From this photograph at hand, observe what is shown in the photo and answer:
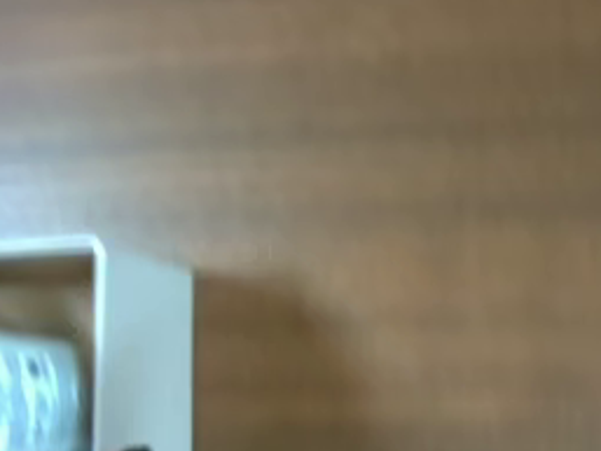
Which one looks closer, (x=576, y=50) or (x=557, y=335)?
(x=557, y=335)

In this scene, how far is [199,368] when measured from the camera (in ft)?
1.39

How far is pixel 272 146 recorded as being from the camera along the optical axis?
438 millimetres

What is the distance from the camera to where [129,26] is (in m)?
0.48

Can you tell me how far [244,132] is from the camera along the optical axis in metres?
0.45

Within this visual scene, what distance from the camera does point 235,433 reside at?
41.3 centimetres

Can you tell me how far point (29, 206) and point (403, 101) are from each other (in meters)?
0.23

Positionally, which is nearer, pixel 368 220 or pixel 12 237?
pixel 368 220

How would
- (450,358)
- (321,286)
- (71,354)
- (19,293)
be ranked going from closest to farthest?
1. (71,354)
2. (450,358)
3. (321,286)
4. (19,293)

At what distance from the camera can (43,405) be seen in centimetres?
32.4

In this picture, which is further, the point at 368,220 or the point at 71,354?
the point at 368,220

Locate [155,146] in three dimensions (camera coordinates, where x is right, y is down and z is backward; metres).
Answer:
(-0.081, -0.046, -0.457)

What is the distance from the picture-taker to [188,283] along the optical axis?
1.397 feet

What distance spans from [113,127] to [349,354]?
194 millimetres

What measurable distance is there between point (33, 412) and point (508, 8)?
0.31 m

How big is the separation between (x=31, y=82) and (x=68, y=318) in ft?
0.48

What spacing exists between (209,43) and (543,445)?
29.5 centimetres

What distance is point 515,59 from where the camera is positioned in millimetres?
412

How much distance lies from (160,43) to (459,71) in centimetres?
18.0

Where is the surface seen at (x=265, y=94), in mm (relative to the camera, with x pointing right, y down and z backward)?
(-18, -76, -445)

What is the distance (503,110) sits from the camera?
408 millimetres

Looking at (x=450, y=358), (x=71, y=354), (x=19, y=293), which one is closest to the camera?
(x=71, y=354)

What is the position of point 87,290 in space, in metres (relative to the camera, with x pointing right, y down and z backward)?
(-0.115, 0.036, -0.447)
